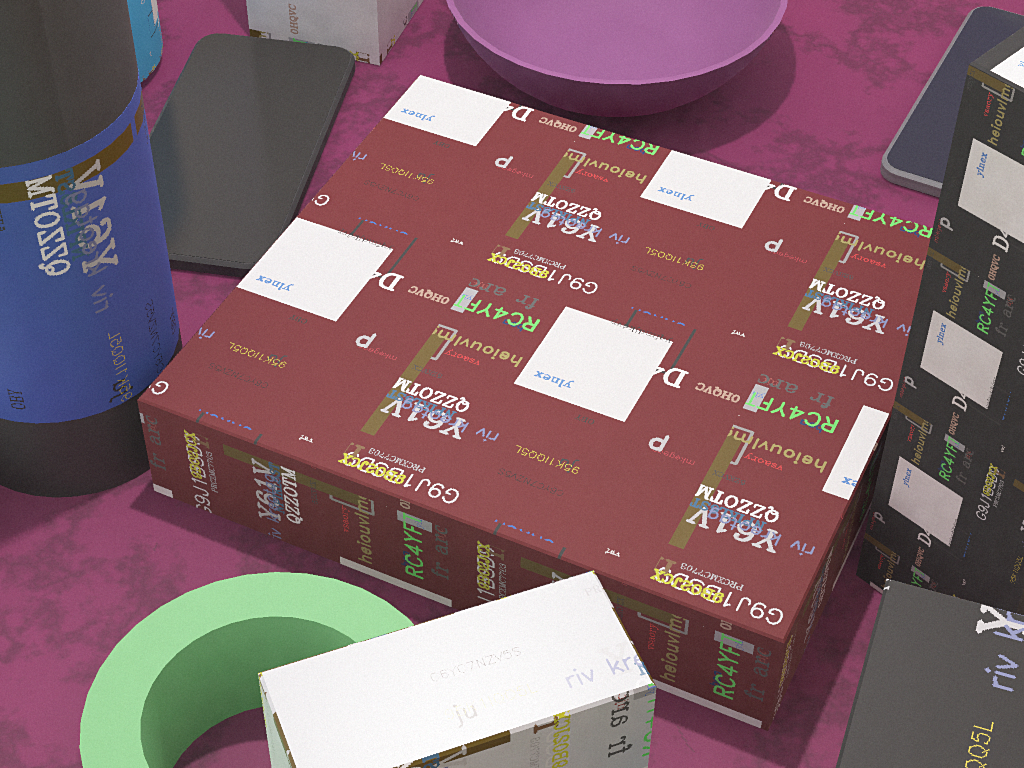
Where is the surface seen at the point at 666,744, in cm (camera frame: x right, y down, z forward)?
(5.1, 11.9, 62.1)

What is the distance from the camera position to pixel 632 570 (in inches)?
23.98

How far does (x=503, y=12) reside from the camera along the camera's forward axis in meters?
0.891

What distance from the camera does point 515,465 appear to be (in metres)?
0.641

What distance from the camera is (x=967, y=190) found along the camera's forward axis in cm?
53.8

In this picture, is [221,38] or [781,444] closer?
[781,444]

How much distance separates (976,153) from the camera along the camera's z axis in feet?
1.733

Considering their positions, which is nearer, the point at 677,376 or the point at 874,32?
the point at 677,376

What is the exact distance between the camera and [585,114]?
0.841 m

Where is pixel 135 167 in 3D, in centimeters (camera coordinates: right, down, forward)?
(-12.5, -7.2, 62.4)

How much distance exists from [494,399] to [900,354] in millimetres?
149

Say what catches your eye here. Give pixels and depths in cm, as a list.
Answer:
- box (559, 383): 66.9 cm

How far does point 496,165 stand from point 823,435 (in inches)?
7.35

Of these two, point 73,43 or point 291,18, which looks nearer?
point 73,43

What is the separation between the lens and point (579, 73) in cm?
87.6

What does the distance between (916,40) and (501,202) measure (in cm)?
27.5

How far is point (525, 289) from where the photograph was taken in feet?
2.307

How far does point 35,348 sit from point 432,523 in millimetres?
148
